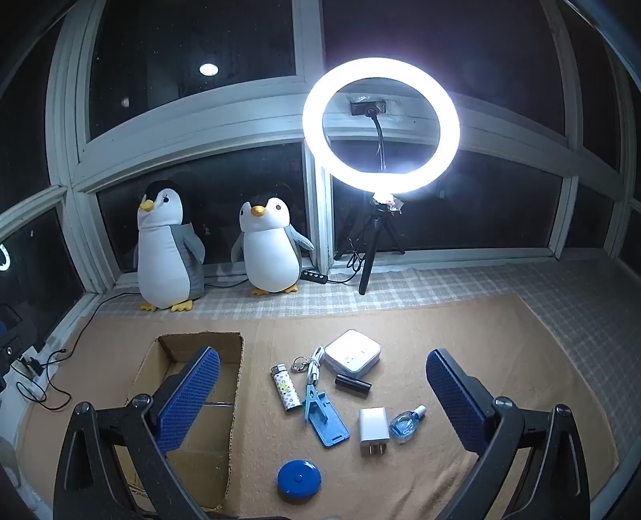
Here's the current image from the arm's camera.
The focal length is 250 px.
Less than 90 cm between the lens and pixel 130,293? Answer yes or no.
yes
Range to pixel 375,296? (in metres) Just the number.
0.519
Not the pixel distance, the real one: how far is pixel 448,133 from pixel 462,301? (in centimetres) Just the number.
34.4
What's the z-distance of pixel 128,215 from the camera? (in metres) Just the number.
0.533
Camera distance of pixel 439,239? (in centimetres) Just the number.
62.8
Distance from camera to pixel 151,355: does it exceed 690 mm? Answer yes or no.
no
